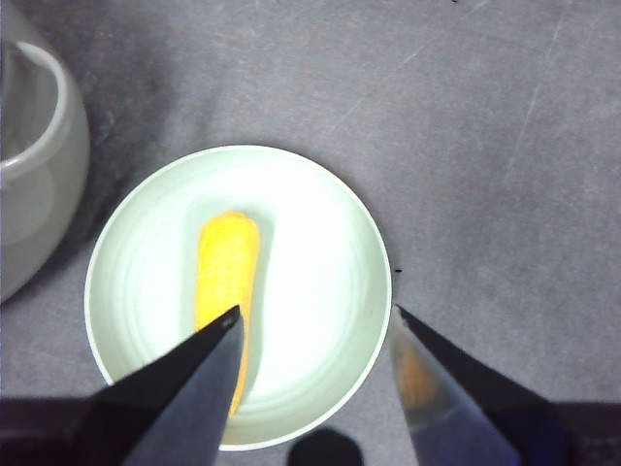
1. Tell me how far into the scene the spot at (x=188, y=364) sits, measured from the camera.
9.2 centimeters
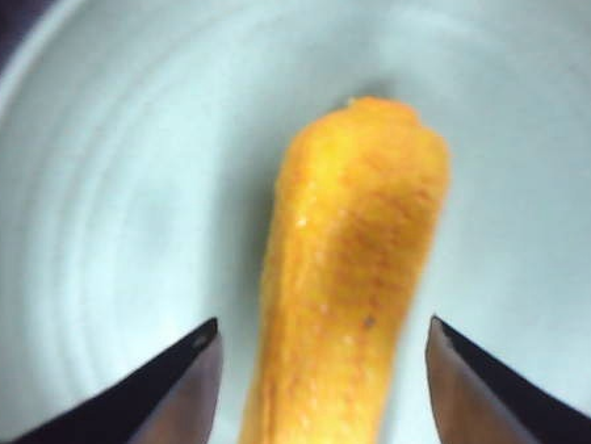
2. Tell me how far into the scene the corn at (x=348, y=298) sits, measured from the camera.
13.4 centimeters
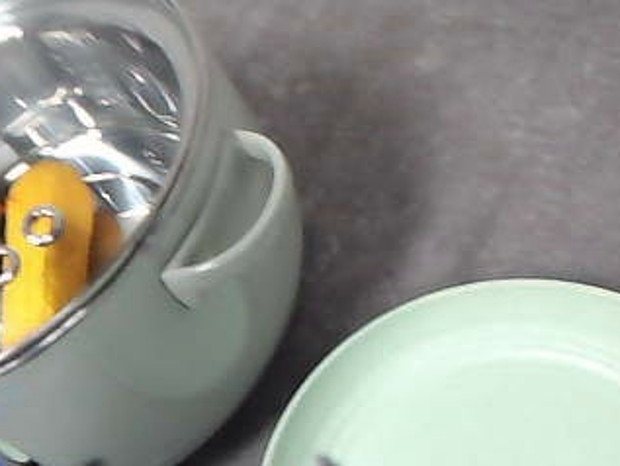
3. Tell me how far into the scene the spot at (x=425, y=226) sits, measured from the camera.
46.4 centimeters
